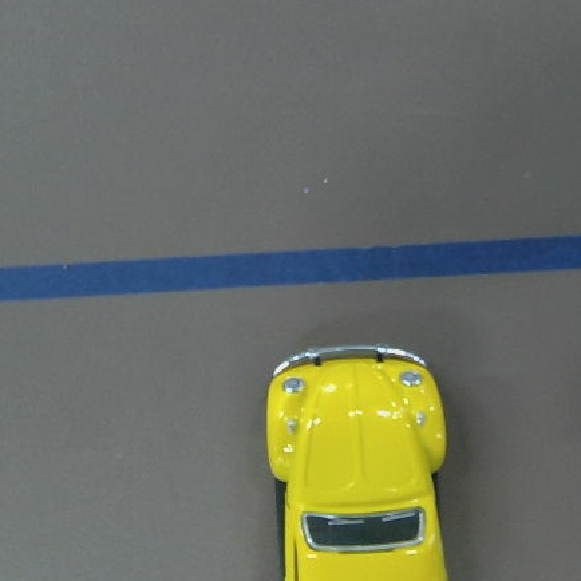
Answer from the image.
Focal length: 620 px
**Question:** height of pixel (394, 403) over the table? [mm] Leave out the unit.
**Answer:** 24

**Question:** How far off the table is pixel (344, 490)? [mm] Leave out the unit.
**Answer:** 30

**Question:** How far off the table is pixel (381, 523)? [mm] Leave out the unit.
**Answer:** 33

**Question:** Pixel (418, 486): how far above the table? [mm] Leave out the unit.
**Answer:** 30

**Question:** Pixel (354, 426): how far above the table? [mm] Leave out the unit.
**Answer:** 26

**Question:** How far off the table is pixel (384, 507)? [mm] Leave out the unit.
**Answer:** 31

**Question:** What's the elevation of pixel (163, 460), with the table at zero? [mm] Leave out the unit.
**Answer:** 0

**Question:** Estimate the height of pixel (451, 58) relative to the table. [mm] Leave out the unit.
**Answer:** 0

